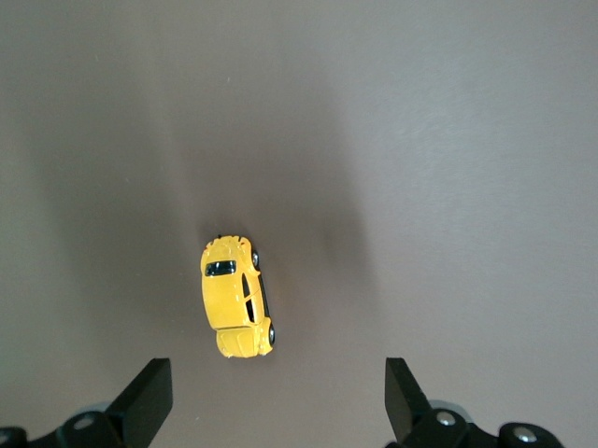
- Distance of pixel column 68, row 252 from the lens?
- 34.0 centimeters
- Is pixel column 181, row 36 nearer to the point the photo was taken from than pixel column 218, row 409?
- Yes
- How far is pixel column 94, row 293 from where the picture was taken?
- 34.3 centimeters
